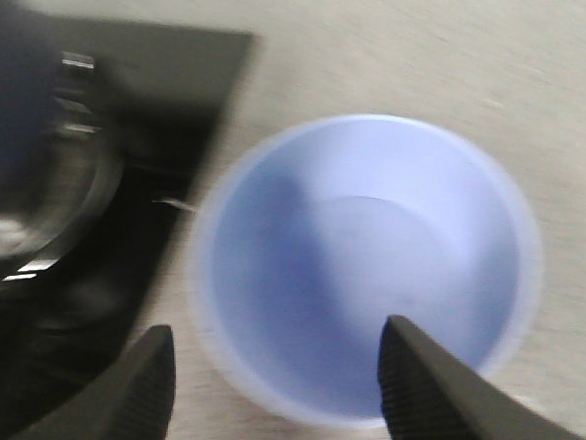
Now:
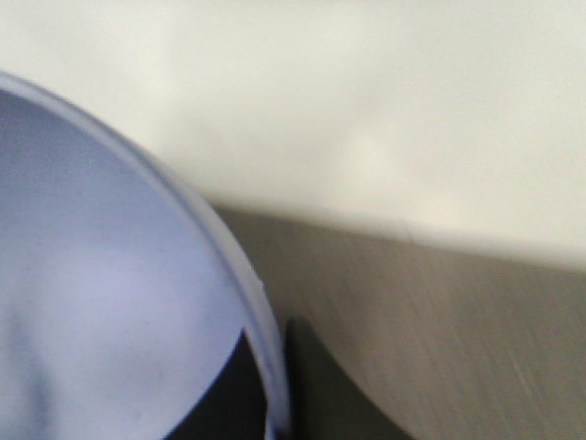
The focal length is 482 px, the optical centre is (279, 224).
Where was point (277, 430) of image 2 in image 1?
on the gripper
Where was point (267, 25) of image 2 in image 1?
out of view
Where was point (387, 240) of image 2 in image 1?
out of view
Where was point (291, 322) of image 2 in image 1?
on the gripper
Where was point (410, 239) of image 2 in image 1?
out of view
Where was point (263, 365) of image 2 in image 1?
on the gripper
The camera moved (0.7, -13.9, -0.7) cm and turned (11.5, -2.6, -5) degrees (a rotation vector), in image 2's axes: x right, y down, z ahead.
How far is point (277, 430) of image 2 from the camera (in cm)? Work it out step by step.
In image 1: it moves with the camera, so can't triangulate
Depth ≈ 9.9 cm
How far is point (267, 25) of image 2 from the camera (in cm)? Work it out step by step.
In image 1: out of view, so can't triangulate
Depth ≈ 32.5 cm
